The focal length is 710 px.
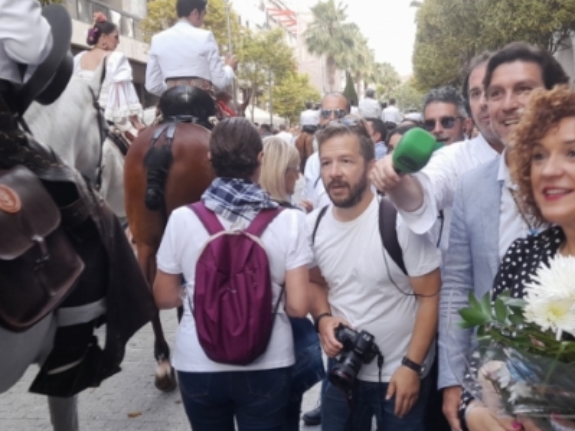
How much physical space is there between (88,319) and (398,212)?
1391 mm

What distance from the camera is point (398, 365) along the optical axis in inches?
125

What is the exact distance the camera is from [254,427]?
3.08 m

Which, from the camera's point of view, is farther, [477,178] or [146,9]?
[146,9]

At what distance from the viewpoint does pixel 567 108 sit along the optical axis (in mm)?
2071

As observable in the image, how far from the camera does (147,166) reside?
572cm

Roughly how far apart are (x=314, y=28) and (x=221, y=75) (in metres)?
72.6

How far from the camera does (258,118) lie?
4036 centimetres

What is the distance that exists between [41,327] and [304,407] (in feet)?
9.99

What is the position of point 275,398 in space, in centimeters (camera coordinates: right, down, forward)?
(-5, 79, 309)

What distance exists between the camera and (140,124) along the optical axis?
284 inches

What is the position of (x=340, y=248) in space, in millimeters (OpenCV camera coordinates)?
(245, 152, 3257)

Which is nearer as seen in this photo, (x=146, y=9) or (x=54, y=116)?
(x=54, y=116)

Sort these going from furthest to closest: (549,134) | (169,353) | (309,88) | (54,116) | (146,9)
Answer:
(309,88)
(146,9)
(169,353)
(54,116)
(549,134)

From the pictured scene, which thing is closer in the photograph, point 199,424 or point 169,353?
point 199,424

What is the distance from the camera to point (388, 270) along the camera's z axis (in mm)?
3135

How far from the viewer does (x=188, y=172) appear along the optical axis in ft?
18.6

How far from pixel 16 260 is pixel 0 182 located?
0.28m

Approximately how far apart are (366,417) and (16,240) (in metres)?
1.71

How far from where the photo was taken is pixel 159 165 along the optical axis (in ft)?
18.5

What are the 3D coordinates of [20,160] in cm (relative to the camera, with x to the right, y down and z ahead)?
(-100, -21, 273)

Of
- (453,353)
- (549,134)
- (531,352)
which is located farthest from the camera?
(453,353)

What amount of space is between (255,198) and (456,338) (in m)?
1.10
